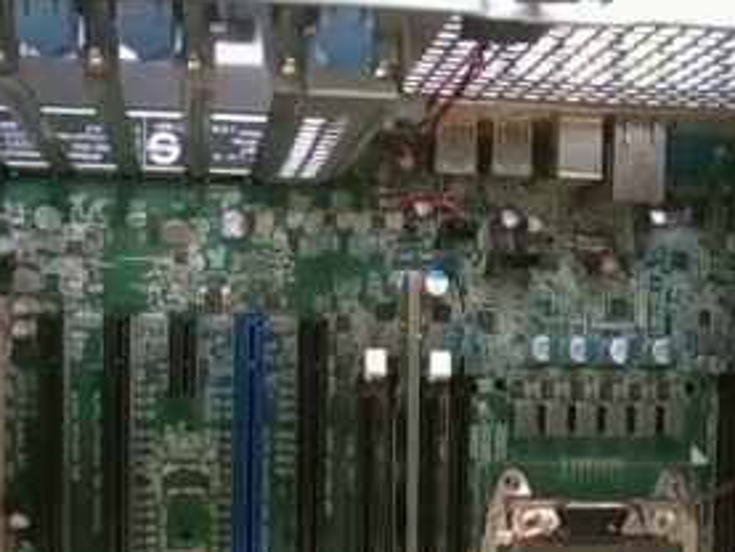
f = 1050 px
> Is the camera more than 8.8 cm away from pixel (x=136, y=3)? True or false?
true
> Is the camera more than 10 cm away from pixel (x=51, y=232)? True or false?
true
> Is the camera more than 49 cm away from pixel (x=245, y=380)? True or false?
false
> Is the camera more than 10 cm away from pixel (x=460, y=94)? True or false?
true
